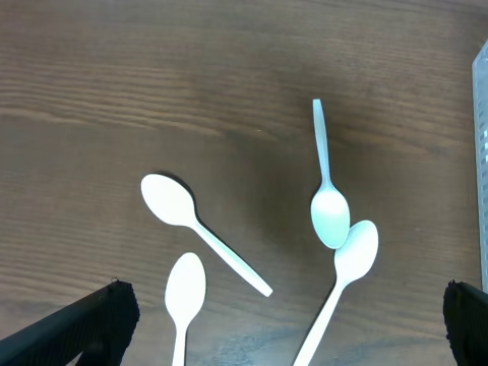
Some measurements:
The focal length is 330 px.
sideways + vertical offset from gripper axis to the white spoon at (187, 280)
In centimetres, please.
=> Left: 9.3 cm, down: 14.7 cm.
